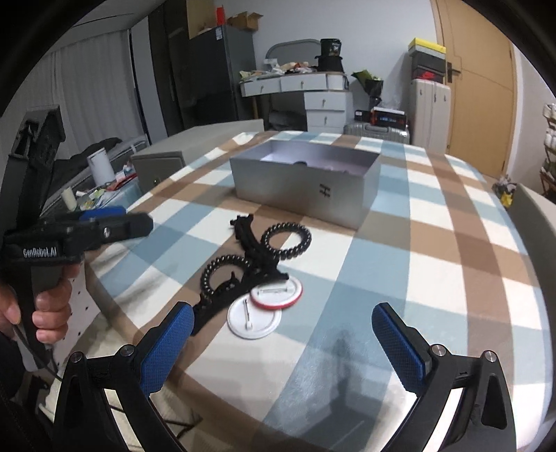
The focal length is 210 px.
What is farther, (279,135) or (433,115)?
(433,115)

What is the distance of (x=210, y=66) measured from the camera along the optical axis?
1.475 m

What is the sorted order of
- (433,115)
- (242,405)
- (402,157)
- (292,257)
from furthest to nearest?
(433,115)
(402,157)
(292,257)
(242,405)

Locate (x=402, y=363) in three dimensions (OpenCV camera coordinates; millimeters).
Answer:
(50, 52, 70)

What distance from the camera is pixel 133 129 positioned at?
2.301 m

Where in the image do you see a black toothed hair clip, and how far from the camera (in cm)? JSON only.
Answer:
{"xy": [255, 256], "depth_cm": 19.5}

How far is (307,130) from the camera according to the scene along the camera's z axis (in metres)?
1.764

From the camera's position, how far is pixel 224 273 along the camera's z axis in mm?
194

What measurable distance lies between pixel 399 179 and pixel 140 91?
3.432 m

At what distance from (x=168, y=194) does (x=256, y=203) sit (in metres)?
0.200

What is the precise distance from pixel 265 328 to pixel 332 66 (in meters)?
1.843

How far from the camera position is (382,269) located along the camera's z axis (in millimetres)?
180

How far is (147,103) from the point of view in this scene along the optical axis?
207.0 centimetres

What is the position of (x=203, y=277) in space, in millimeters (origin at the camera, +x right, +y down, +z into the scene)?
(-74, 33, 185)

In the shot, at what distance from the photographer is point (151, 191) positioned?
37.5 centimetres

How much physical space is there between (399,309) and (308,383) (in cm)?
9.0

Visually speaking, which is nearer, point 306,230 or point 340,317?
point 340,317

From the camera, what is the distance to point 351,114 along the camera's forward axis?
1539 mm
